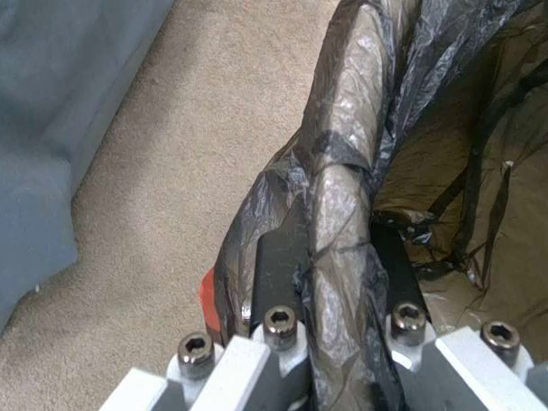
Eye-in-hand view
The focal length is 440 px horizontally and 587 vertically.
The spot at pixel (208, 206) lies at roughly 59 cm from the camera.
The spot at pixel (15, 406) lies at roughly 46 cm from the camera.
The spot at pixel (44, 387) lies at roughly 47 cm from the camera.
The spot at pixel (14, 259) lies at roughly 35 cm from the camera.
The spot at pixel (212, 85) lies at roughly 70 cm from the camera.
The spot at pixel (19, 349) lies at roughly 49 cm from the camera.
